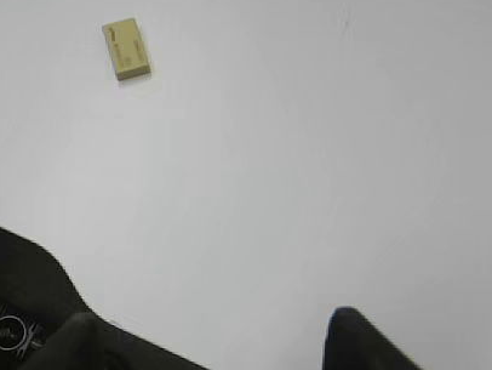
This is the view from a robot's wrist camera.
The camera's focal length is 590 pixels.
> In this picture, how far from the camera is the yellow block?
Somewhere near 0.361 m.
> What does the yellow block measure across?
The yellow block: about 0.020 m.
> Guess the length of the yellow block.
0.034 m or so.
